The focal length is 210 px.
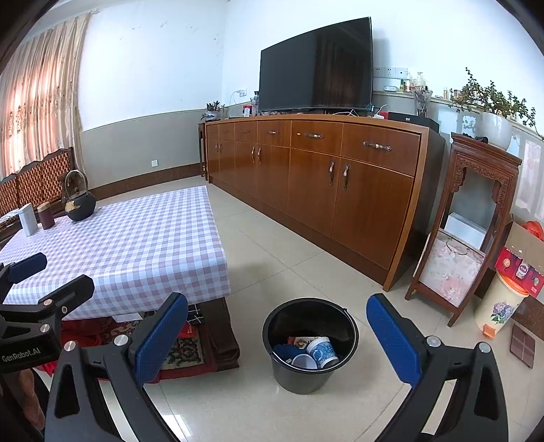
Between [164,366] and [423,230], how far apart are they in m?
1.330

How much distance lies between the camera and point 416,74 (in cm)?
80.1

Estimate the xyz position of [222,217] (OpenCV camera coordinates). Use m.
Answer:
(-0.385, -0.030, 1.650)

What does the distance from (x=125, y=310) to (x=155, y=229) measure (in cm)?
22.3

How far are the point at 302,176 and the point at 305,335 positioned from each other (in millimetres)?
875

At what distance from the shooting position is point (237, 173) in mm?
1893

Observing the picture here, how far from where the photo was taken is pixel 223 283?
41.9 centimetres

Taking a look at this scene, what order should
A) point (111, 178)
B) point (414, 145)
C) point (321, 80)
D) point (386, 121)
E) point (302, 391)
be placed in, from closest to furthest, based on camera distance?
point (302, 391) → point (414, 145) → point (386, 121) → point (321, 80) → point (111, 178)

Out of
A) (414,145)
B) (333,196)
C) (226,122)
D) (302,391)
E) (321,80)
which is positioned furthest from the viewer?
(226,122)

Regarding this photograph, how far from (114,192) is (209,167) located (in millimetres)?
1412

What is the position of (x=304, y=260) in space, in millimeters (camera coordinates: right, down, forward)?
(179, 215, 1147)

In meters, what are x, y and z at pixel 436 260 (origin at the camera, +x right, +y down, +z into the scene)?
(0.705, 0.161, 0.708)

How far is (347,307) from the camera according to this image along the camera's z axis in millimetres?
828

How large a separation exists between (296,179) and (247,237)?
481mm

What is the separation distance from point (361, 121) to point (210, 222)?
763 mm

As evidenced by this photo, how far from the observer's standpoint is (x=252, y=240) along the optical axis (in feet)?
4.413

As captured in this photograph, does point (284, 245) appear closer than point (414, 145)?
No

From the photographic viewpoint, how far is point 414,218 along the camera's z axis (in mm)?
747

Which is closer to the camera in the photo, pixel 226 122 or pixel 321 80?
pixel 321 80

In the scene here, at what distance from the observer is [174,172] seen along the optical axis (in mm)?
2741

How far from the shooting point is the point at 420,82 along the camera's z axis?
77.5cm

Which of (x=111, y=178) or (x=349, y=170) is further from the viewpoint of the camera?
(x=111, y=178)

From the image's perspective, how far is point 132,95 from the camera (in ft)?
6.479
